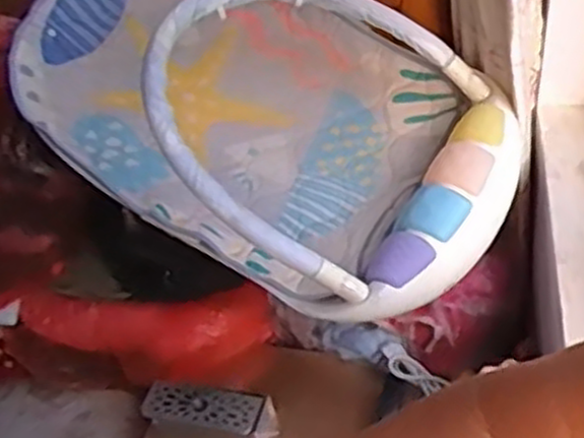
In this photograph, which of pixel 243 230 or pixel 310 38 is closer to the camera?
pixel 243 230

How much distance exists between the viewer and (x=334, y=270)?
3.806ft

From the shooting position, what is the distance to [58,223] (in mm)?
1420

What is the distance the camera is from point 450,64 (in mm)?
1261

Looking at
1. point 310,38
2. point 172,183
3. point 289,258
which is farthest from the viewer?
point 310,38

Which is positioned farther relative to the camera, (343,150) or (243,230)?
(343,150)

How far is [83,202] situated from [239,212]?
357 millimetres

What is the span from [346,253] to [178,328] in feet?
1.176

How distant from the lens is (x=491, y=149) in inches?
46.65

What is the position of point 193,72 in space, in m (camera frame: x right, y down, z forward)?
(-0.173, -0.262, 1.432)

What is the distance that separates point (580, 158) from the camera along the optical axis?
1242 millimetres

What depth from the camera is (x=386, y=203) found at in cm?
136.3

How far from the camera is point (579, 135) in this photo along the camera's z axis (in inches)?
49.10

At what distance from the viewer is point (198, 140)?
1382 millimetres

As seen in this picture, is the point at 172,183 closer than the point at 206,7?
No

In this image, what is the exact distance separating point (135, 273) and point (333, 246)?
1.178ft

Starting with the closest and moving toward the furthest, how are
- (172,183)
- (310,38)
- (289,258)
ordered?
(289,258) < (172,183) < (310,38)

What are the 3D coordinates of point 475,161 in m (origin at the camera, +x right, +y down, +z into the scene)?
(0.280, -0.087, 1.183)

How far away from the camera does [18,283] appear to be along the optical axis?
150.1cm

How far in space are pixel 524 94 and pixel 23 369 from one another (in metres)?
1.065

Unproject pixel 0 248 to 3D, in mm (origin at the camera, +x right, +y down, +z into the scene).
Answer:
(-486, 43, 1460)

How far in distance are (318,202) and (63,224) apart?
0.426m

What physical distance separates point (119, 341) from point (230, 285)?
259 mm
